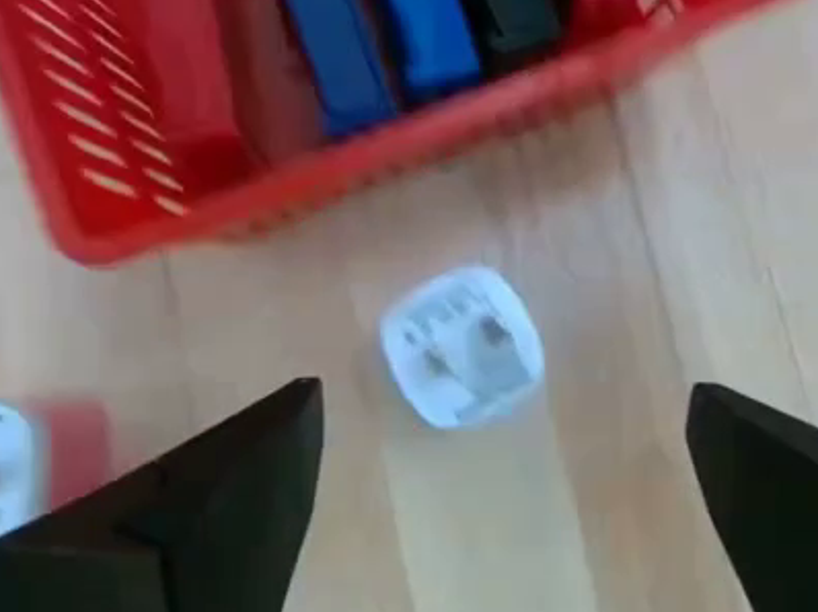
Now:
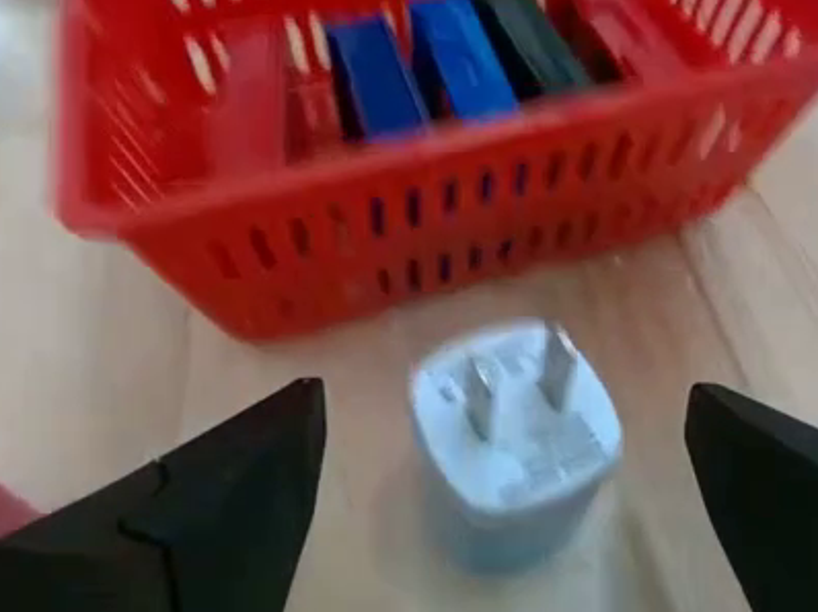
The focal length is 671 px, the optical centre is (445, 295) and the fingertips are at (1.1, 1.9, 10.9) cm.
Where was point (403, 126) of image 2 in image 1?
[359, 81]
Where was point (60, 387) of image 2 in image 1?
[65, 296]
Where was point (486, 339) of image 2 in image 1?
[440, 285]
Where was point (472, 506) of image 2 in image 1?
[432, 424]
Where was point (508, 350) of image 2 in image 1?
[458, 295]
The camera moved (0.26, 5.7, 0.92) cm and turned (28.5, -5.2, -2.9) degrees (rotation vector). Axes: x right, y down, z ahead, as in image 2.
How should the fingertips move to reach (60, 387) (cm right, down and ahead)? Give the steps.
In image 1: (65, 296)
Lens distortion: small
Without the rotation = (65, 296) rotated by (-28.5, 5.2, 2.9) degrees = (92, 630)
Parallax in y = 630 - 387 = 243 px
Pixels from centre = 630 - 295 = 335 px
Depth = (focal length · move down - pixels from centre · move ahead) / parallax = (671 · 5.7 - 335 · 0.92) / 243 = (3824.7 - 308.2) / 243 = 3516.5 / 243 = 14.5 cm
Right of the camera = (x - centre x) · depth / focal length = (60 - 445) · 14.5 / 671 = -8.3 cm
Down from the camera = (y - centre y) · depth / focal length = (387 - 295) · 14.5 / 671 = 2.0 cm
Offset = (right, down, depth) - fingertips = (-8.3, 2.0, 14.5) - (1.1, 1.9, 10.9) = (-9.4, 0.1, 3.6) cm
Between the fingers? no
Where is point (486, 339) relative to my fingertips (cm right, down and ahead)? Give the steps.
In image 1: (440, 285)
Lens distortion: small
Without the rotation = (440, 285) rotated by (-28.5, 5.2, 2.9) degrees = (497, 649)
Parallax in y = 649 - 339 = 310 px
Pixels from centre = 649 - 295 = 354 px
Depth = (focal length · move down - pixels from centre · move ahead) / parallax = (671 · 5.7 - 354 · 0.92) / 310 = (3824.7 - 325.68) / 310 = 3499.02 / 310 = 11.3 cm
Right of the camera = (x - centre x) · depth / focal length = (486 - 445) · 11.3 / 671 = 0.7 cm
Down from the camera = (y - centre y) · depth / focal length = (339 - 295) · 11.3 / 671 = 0.7 cm
Offset = (right, down, depth) - fingertips = (0.7, 0.7, 11.3) - (1.1, 1.9, 10.9) = (-0.4, -1.2, 0.4) cm
Between the fingers? maybe
